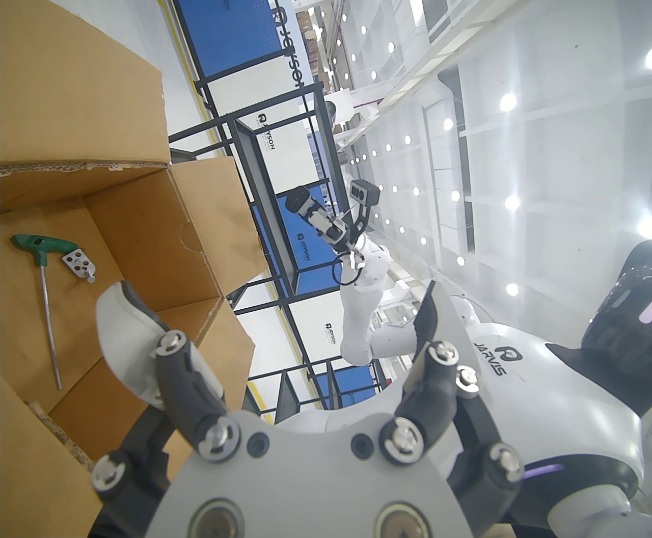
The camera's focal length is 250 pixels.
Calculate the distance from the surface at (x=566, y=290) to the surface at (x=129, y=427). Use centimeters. 555.8 centimeters
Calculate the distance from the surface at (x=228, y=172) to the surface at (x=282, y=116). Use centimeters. 272.5 centimeters
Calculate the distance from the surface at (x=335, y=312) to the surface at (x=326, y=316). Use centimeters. 13.5 centimeters
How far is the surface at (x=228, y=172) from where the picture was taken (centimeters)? 43.9 centimeters
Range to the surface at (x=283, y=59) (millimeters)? 2475 millimeters
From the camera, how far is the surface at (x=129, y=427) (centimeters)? 20.8 centimeters
